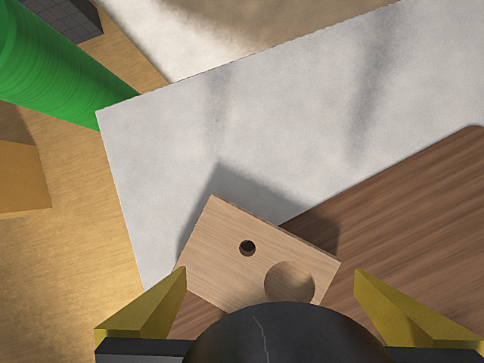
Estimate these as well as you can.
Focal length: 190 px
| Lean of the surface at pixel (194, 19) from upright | 0° |
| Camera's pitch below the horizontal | 85° |
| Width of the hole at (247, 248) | 0.5 inches |
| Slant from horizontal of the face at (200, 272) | 0° |
